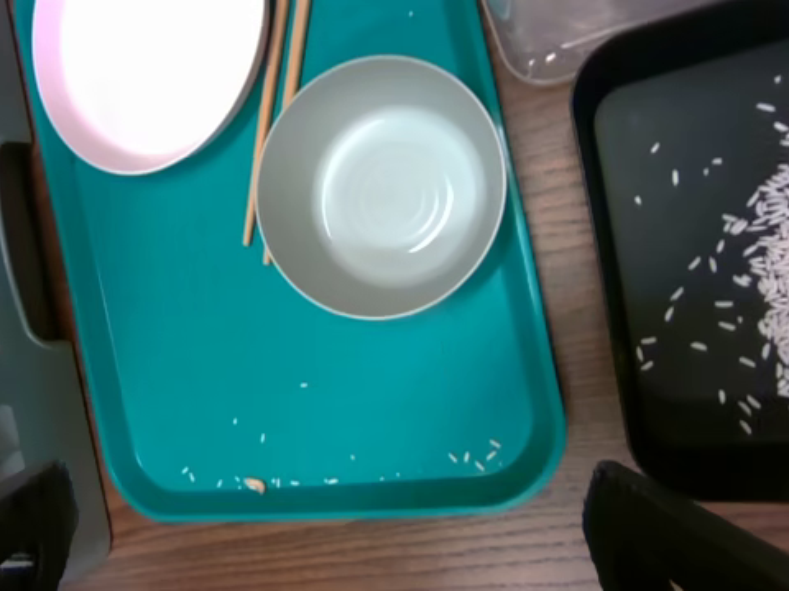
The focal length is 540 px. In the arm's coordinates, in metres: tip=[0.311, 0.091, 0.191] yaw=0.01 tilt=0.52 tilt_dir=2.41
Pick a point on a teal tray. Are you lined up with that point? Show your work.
Teal tray: pixel (253, 386)
Going straight down, the gripper lands at: (478, 332)
Gap right in the image ~ -0.134 m
Gap up in the image ~ -0.043 m
Image right, in the arm's axes = (cos(yaw), sin(yaw)) = (cos(0.01), sin(0.01)) = (1.000, 0.010)
Image up, in the arm's axes = (-sin(yaw), cos(yaw)) = (-0.010, 1.000)
Move = gap right * image right + gap up * image up = -0.134 * (1.000, 0.010) + (-0.043) * (-0.010, 1.000) = (-0.134, -0.044) m
Target = tip + move = (0.311, 0.091) + (-0.134, -0.044) = (0.177, 0.047) m
Distance to move = sqrt((-0.134)**2 + (-0.044)**2) = 0.141 m
Lined up (within 0.02 m)? 0.141 >= 0.02, so no
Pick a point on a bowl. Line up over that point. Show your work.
Bowl: pixel (385, 166)
Going straight down, the gripper lands at: (478, 332)
Gap right in the image ~ -0.049 m
Gap up in the image ~ 0.086 m
Image right, in the arm's axes = (cos(yaw), sin(yaw)) = (cos(0.01), sin(0.01)) = (1.000, 0.010)
Image up, in the arm's axes = (-sin(yaw), cos(yaw)) = (-0.010, 1.000)
Move = gap right * image right + gap up * image up = -0.049 * (1.000, 0.010) + 0.086 * (-0.010, 1.000) = (-0.050, 0.086) m
Target = tip + move = (0.311, 0.091) + (-0.050, 0.086) = (0.261, 0.177) m
Distance to move = sqrt((-0.050)**2 + 0.086**2) = 0.099 m
Lined up to begin with (within 0.02 m)? 0.099 >= 0.02, so no
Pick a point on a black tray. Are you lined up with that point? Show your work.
Black tray: pixel (705, 58)
Going straight down, the gripper lands at: (478, 332)
Gap right in the image ~ 0.092 m
Gap up in the image ~ 0.124 m
Image right, in the arm's axes = (cos(yaw), sin(yaw)) = (cos(0.01), sin(0.01)) = (1.000, 0.010)
Image up, in the arm's axes = (-sin(yaw), cos(yaw)) = (-0.010, 1.000)
Move = gap right * image right + gap up * image up = 0.092 * (1.000, 0.010) + 0.124 * (-0.010, 1.000) = (0.091, 0.125) m
Target = tip + move = (0.311, 0.091) + (0.091, 0.125) = (0.402, 0.216) m
Distance to move = sqrt(0.091**2 + 0.125**2) = 0.155 m
Lined up (within 0.02 m)? 0.155 >= 0.02, so no
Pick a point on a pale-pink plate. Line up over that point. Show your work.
Pale-pink plate: pixel (147, 64)
Going straight down, the gripper lands at: (478, 332)
Gap right in the image ~ -0.214 m
Gap up in the image ~ 0.163 m
Image right, in the arm's axes = (cos(yaw), sin(yaw)) = (cos(0.01), sin(0.01)) = (1.000, 0.010)
Image up, in the arm's axes = (-sin(yaw), cos(yaw)) = (-0.010, 1.000)
Move = gap right * image right + gap up * image up = -0.214 * (1.000, 0.010) + 0.163 * (-0.010, 1.000) = (-0.216, 0.161) m
Target = tip + move = (0.311, 0.091) + (-0.216, 0.161) = (0.095, 0.252) m
Distance to move = sqrt((-0.216)**2 + 0.161**2) = 0.269 m
Lined up to begin with (within 0.02 m)? 0.269 >= 0.02, so no
